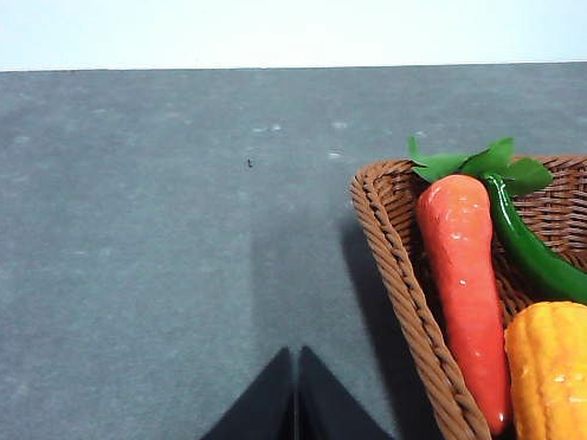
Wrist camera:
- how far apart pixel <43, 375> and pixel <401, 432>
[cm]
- 18.0 centimetres
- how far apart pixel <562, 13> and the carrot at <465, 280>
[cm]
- 62.1 centimetres
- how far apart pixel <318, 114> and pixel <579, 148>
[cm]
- 26.1 centimetres
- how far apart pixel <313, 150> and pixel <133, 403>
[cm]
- 30.7 centimetres
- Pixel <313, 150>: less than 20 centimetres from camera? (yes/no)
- No
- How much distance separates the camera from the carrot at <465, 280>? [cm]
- 26.5 centimetres
